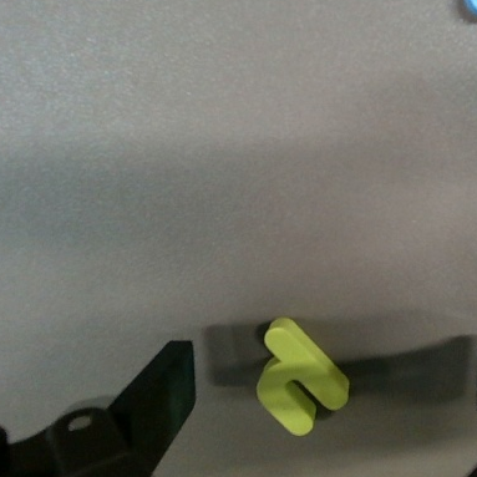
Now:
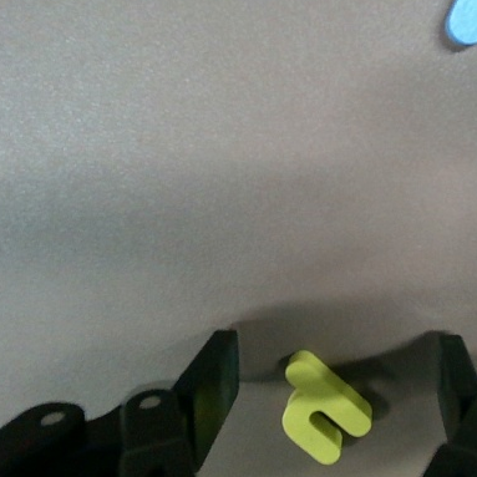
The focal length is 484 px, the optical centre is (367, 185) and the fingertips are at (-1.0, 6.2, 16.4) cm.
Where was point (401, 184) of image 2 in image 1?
[402, 156]
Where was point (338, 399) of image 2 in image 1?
[315, 369]
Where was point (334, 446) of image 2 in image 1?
[307, 417]
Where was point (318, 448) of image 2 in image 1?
[290, 418]
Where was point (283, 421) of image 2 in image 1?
[257, 388]
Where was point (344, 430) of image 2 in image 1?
[319, 402]
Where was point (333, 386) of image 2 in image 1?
[311, 356]
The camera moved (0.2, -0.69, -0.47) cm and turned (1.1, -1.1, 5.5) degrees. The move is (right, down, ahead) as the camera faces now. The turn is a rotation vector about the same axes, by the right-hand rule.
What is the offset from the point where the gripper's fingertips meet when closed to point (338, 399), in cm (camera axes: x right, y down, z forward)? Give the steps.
Same point in image 1: (315, 369)
Lens distortion: small
With the camera's turn undone = (315, 369) rotated by (-1.1, 1.1, -5.5) degrees = (342, 383)
Parallax in y = 383 − 399 = -16 px
Pixels from centre = 383 − 185 = 198 px
Depth = (focal length × move down − pixels from centre × move ahead) ÷ parallax = (484 × (-0.69) − 198 × (-0.47)) ÷ (-16) = (-333.96 − (-93.06)) ÷ (-16) = -240.9 ÷ (-16) = 15.1 cm
Right of the camera = (x − centre x) × depth ÷ focal length = (338 − 367) × 15.1 ÷ 484 = -0.9 cm
Down from the camera = (y − centre y) × depth ÷ focal length = (399 − 185) × 15.1 ÷ 484 = 6.7 cm
Offset = (right, down, depth) − fingertips = (-0.9, 6.7, 15.1) − (-1.0, 6.2, 16.4) = (0.1, 0.5, -1.3) cm
Would closing now pinch that exact spot? yes
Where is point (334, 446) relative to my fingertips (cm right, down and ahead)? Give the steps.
Same point in image 1: (307, 417)
Lens distortion: small
With the camera's turn undone = (307, 417) rotated by (-1.1, 1.1, -5.5) degrees = (339, 432)
Parallax in y = 432 − 446 = -14 px
Pixels from centre = 432 − 185 = 247 px
Depth = (focal length × move down − pixels from centre × move ahead) ÷ parallax = (484 × (-0.69) − 247 × (-0.47)) ÷ (-14) = (-333.96 − (-116.09)) ÷ (-14) = -217.87 ÷ (-14) = 15.6 cm
Right of the camera = (x − centre x) × depth ÷ focal length = (334 − 367) × 15.6 ÷ 484 = -1.1 cm
Down from the camera = (y − centre y) × depth ÷ focal length = (446 − 185) × 15.6 ÷ 484 = 8.4 cm
Offset = (right, down, depth) − fingertips = (-1.1, 8.4, 15.6) − (-1.0, 6.2, 16.4) = (-0.1, 2.2, -0.8) cm
Would closing now pinch that exact spot? no
